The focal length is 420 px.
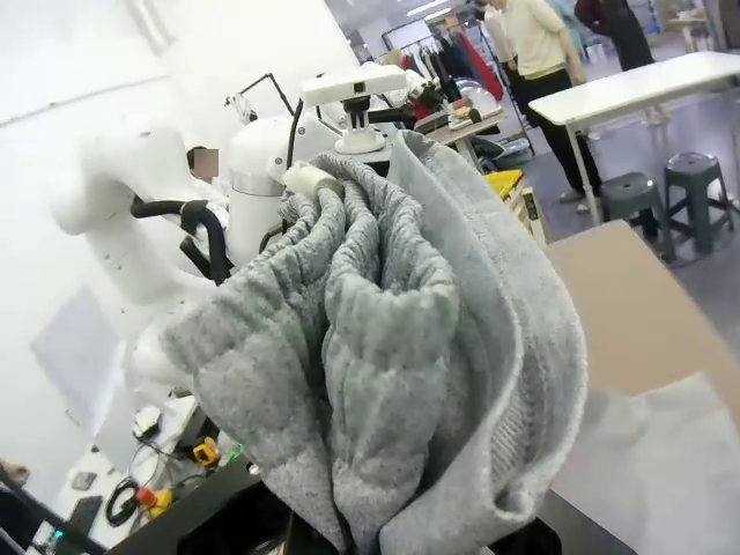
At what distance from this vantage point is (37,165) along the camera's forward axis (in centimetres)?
228.1

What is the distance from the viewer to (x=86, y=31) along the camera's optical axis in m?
2.71

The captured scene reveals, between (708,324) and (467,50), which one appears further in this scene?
(467,50)

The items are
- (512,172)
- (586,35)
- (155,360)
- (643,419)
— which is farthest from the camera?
(586,35)

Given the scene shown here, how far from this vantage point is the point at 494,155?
10.580 ft

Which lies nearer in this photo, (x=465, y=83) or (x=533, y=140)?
(x=465, y=83)

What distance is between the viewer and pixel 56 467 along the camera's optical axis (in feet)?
6.07

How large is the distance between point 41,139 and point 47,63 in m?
0.80

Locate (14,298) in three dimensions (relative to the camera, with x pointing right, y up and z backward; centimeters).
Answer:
(-227.8, -6.1, -199.2)

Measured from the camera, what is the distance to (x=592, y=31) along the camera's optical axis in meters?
2.73

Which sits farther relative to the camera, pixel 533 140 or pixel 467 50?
pixel 533 140

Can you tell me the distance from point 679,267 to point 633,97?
804 millimetres

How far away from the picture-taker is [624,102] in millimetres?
1276

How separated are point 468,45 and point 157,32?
3.09m

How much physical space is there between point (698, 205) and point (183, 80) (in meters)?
4.43

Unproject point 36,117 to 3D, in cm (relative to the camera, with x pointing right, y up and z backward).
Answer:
(-257.1, 132.6, -228.9)

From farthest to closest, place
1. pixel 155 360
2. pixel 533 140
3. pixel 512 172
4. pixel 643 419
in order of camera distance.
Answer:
pixel 533 140 > pixel 512 172 > pixel 155 360 > pixel 643 419

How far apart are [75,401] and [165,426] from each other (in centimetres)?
37.3

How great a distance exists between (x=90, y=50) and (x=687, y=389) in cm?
443.3

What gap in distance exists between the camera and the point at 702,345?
1.301ft

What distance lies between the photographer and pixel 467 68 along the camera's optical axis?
3.27 metres

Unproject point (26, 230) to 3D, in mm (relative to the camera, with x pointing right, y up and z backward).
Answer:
(-2338, 399, -2143)

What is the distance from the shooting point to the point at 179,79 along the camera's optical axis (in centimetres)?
365.5
